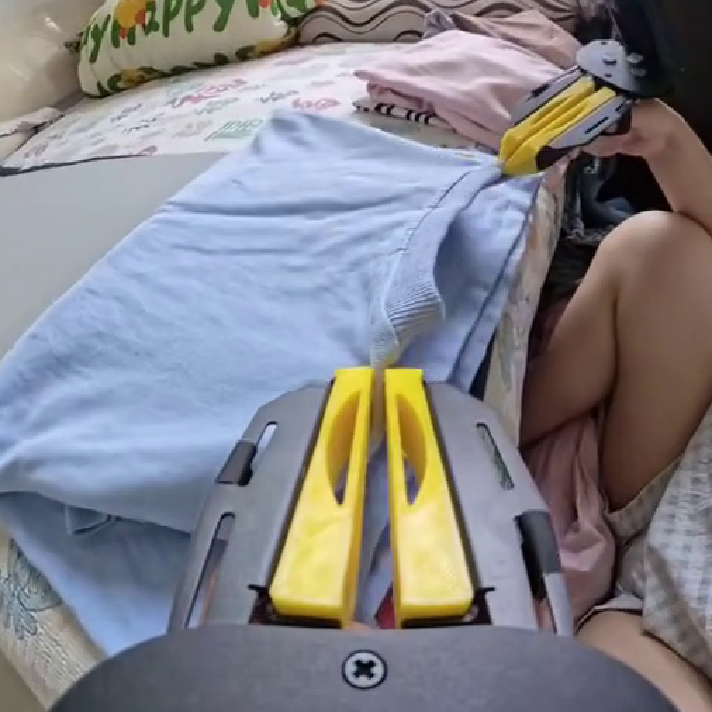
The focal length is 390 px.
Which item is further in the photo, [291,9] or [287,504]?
[291,9]

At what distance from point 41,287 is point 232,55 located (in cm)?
138.3

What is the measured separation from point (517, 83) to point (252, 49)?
4.063ft

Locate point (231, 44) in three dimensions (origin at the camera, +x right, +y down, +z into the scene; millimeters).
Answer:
(-495, -1201, 1203)

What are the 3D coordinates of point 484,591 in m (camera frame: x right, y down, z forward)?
(0.022, 0.042, 0.060)

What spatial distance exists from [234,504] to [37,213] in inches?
34.41

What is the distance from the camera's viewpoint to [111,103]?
1.22 metres

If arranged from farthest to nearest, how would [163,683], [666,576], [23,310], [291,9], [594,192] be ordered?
[291,9] > [594,192] > [23,310] > [666,576] > [163,683]

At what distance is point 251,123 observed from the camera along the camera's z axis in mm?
687

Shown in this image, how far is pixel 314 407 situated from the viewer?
0.10 meters

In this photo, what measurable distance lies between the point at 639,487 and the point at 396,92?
731 millimetres

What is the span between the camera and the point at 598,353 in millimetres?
443

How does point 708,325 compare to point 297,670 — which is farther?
point 708,325

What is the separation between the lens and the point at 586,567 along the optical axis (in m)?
0.40

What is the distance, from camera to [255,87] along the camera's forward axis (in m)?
0.87

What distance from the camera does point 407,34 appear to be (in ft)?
3.81

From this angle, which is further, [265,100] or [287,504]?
[265,100]

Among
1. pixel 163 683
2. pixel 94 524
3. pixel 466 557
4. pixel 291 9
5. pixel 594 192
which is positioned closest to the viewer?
pixel 163 683

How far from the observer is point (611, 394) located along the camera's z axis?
0.47 metres

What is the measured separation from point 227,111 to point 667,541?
1.05 m

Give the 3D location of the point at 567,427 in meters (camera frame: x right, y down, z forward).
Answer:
(0.322, 0.108, 0.540)

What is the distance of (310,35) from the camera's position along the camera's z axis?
1.28m

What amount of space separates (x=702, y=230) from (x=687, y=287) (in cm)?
7.2
